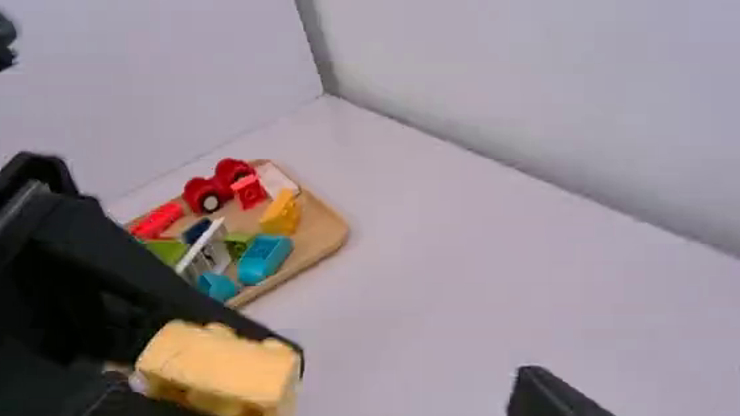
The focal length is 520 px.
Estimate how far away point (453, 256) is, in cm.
46.3
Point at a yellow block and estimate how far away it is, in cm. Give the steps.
Position in the image: (234, 379)
Edge pixels: (205, 412), (234, 335)
Size in pixels = √((234 - 205)² + (412 - 335)²) = 82 px
Actual size ≈ 1.9 cm
Depth = focal length × actual size / size in pixels = 520 × 1.9 / 82 = 12.0 cm
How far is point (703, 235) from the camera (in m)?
0.412
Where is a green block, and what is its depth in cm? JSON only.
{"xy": [174, 251], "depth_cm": 53.1}
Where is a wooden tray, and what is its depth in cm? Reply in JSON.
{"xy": [321, 235], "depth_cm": 54.7}
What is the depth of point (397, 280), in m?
0.458
